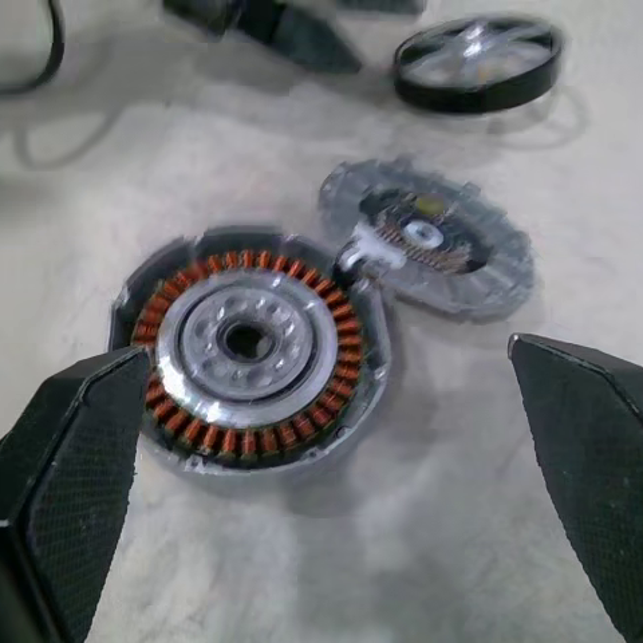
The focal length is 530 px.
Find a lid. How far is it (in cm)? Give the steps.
Pixel: (422, 231)
Edges: (320, 191), (534, 280)
Apparent span = sqrt((534 - 320)**2 + (280 - 191)**2) = 232 px
True span ~ 9.3 cm
Distance from the camera = focal length * true span / apparent span = 530 * 9.3 / 232 = 21.2 cm
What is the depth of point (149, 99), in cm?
28.7
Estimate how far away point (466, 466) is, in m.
0.18
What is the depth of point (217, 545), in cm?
16.7
